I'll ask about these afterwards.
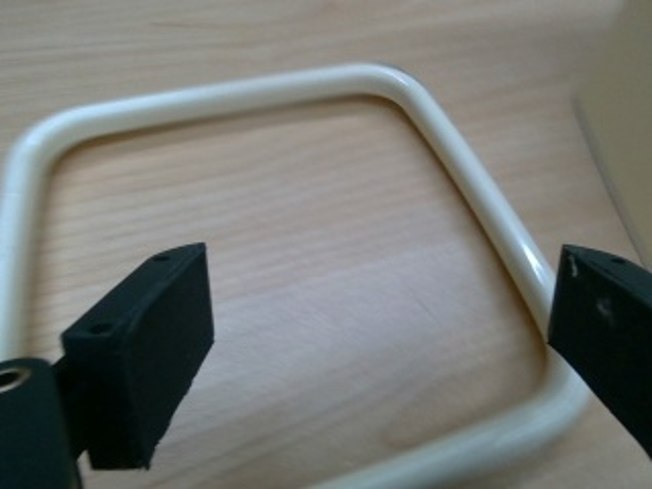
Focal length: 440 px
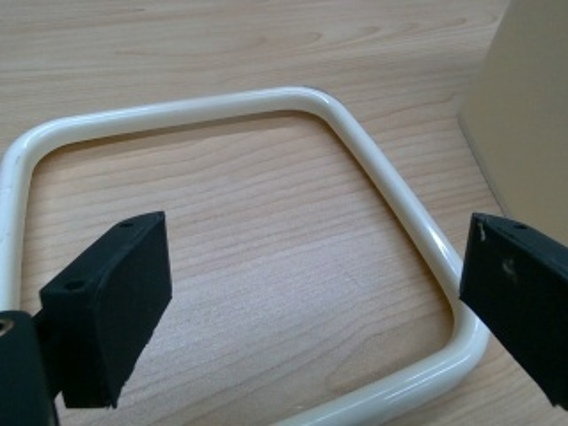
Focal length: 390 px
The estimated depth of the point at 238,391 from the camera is twelve centimetres.
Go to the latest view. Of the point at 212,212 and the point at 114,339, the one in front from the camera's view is the point at 114,339.
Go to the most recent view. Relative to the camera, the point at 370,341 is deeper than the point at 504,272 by six centimetres.
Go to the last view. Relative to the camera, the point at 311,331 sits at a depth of fourteen centimetres.
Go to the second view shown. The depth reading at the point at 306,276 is fifteen centimetres.
